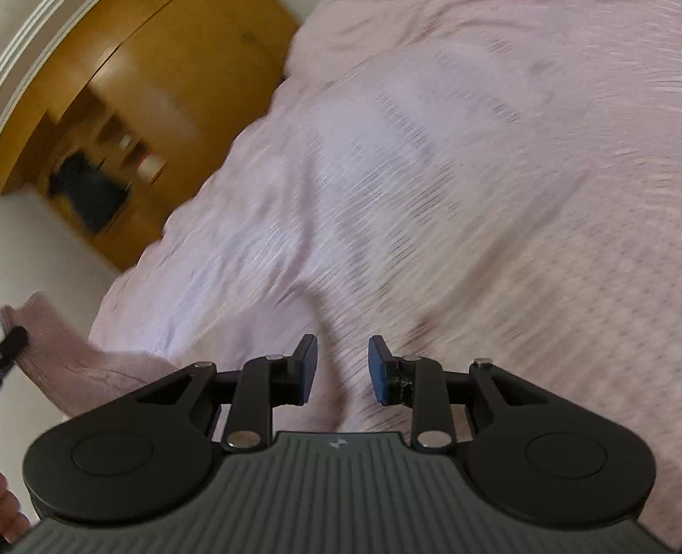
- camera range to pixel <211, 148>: 2.63 meters
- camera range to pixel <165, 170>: 2.64 meters
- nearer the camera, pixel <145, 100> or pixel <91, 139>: Pixel <145, 100>
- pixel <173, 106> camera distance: 2.33 meters
